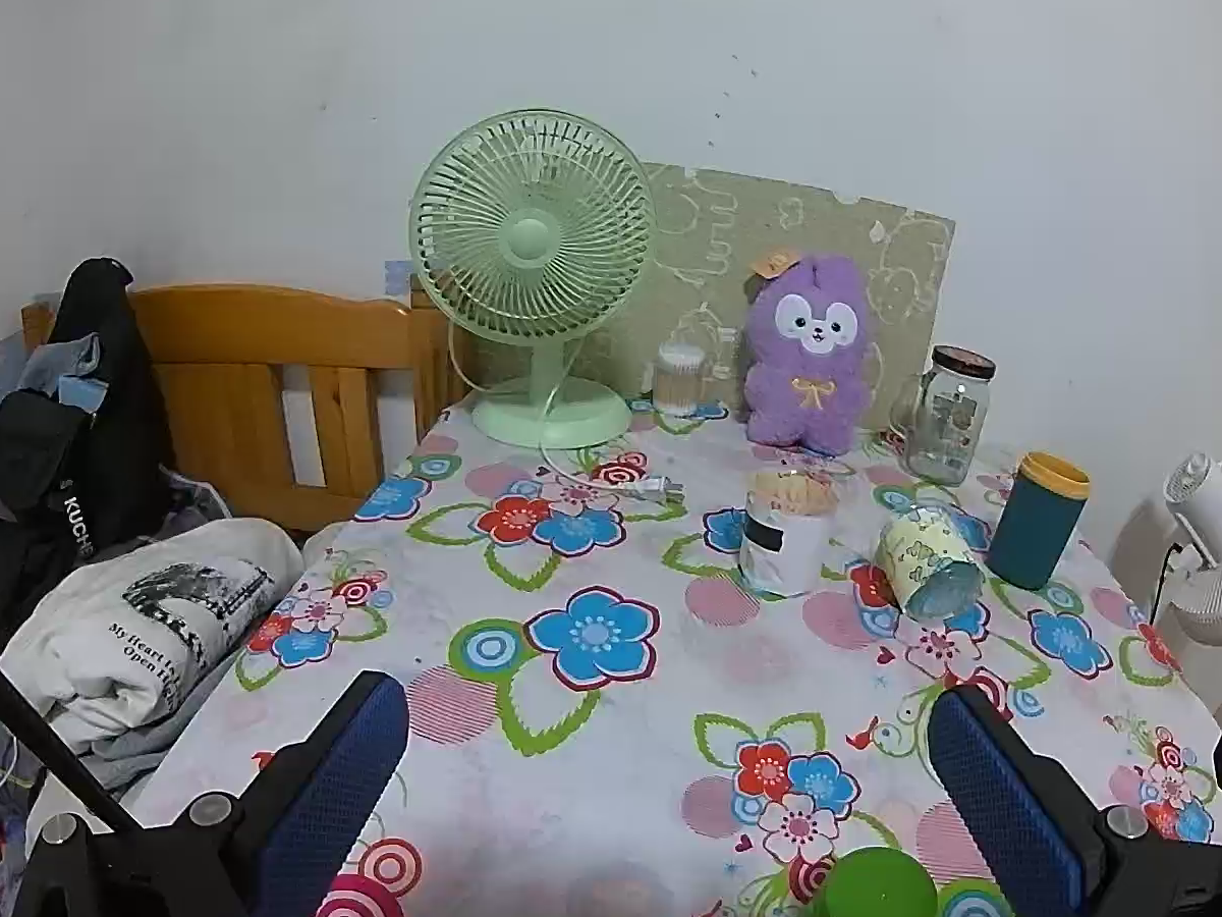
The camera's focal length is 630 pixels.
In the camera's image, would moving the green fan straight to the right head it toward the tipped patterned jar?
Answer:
Yes
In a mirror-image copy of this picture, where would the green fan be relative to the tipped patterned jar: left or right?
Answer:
Right
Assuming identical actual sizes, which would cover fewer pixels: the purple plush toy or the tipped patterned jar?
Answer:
The purple plush toy
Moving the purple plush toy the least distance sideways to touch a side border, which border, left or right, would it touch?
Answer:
Right
